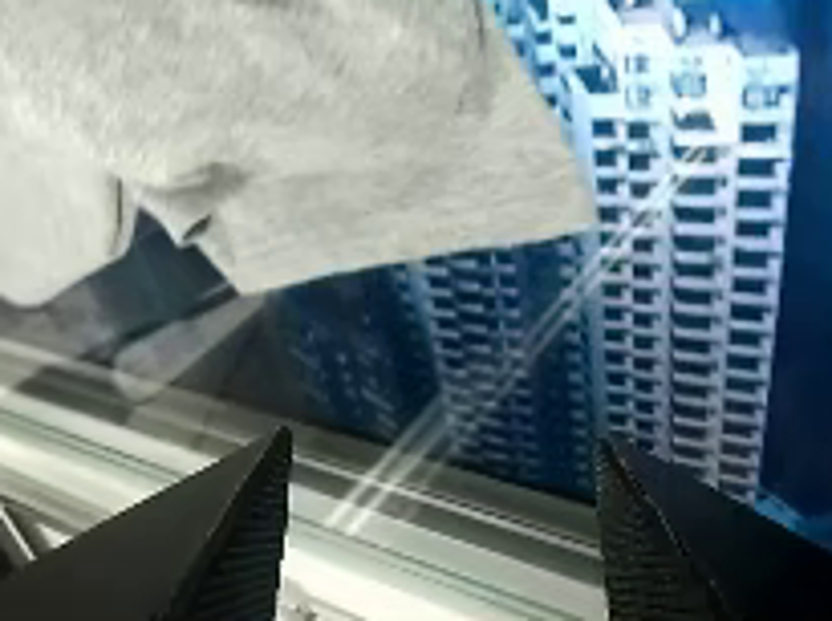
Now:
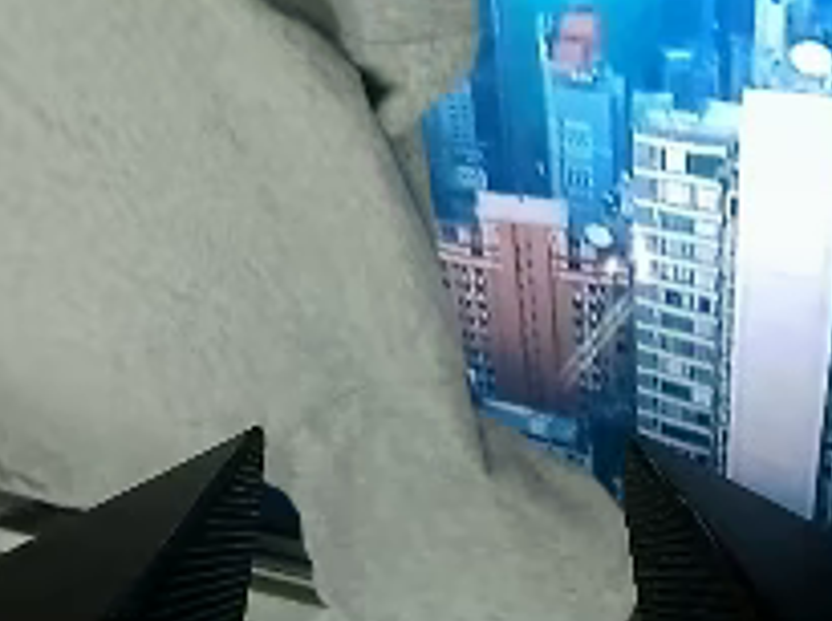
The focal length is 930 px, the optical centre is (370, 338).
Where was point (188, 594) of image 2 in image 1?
on the gripper
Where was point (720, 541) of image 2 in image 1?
on the gripper
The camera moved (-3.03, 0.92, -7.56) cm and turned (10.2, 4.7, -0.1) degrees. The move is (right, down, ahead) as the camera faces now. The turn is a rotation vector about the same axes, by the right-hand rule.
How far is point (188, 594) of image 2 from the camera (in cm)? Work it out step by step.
Same point in image 1: it moves with the camera, so can't triangulate
Depth ≈ 13.3 cm
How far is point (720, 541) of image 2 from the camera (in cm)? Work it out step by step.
Same point in image 1: it moves with the camera, so can't triangulate
Depth ≈ 13.3 cm
